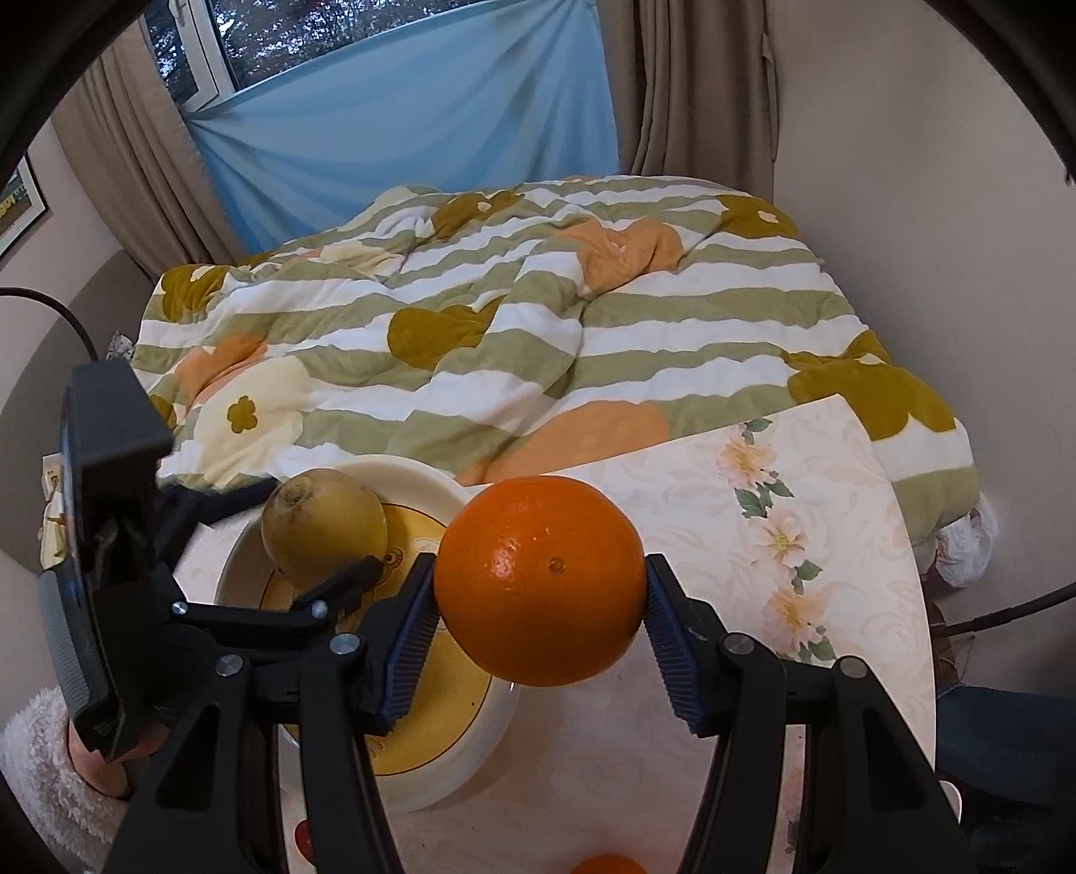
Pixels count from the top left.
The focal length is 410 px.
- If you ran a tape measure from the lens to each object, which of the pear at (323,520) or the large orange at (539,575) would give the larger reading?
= the pear
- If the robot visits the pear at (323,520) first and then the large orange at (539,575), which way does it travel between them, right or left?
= right
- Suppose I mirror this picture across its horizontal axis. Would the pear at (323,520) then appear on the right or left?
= left
